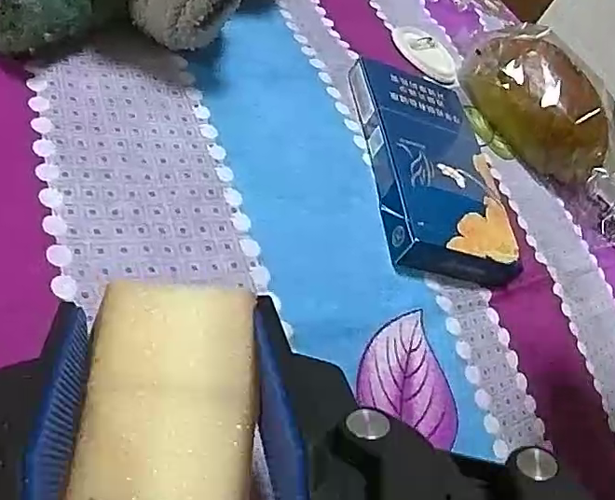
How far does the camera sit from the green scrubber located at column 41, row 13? about 0.151 meters
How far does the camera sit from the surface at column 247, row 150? about 0.189 meters
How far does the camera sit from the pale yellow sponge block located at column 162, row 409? about 0.096 meters
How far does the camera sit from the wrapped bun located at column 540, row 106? about 0.274 meters
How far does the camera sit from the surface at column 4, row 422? about 0.072 meters
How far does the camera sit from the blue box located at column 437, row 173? about 0.214 meters
